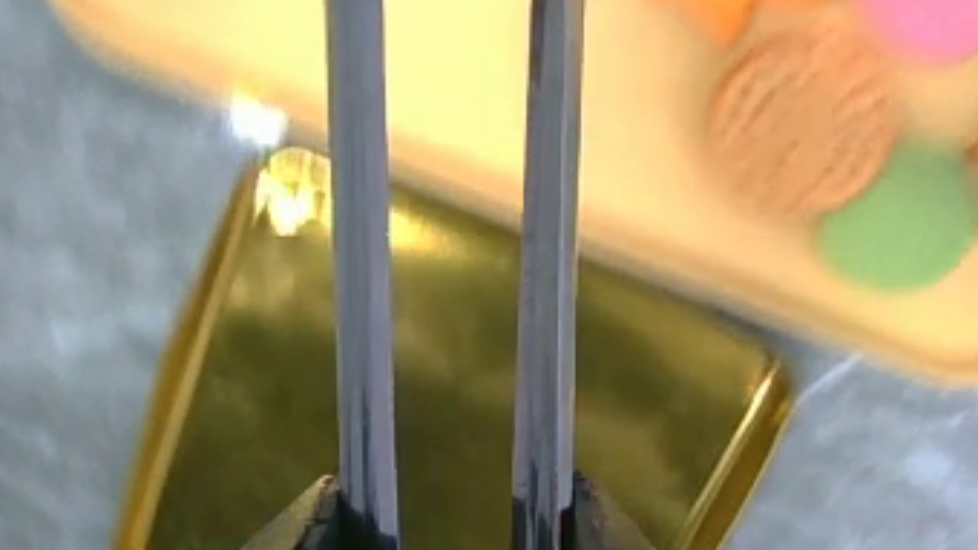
### To move the green disc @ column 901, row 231 farther from the frame's centre, would a right or left pan of the camera help?
[a] left [b] right
[a]

### If an object at the centre and the green disc were listed from left to right, would the green disc be listed after or before the centre object?
[a] after [b] before
[a]

